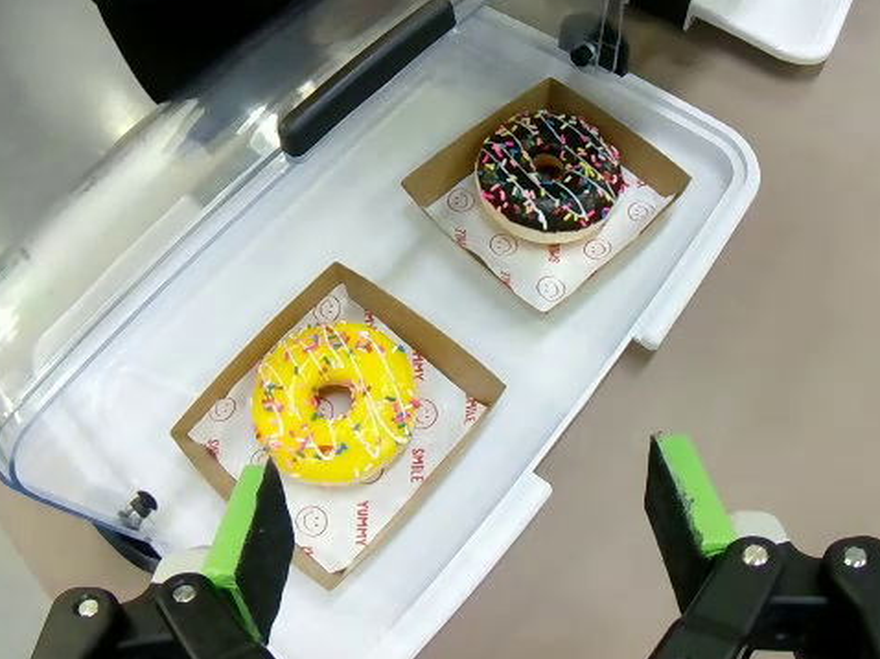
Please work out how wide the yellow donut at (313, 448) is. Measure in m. I'd say 0.090 m.
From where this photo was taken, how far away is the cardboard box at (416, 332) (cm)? About 38.1 cm from the camera.
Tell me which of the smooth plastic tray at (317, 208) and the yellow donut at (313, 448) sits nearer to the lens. That's the yellow donut.
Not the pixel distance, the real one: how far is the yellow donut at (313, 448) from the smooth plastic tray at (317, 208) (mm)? That's roughly 181 mm.
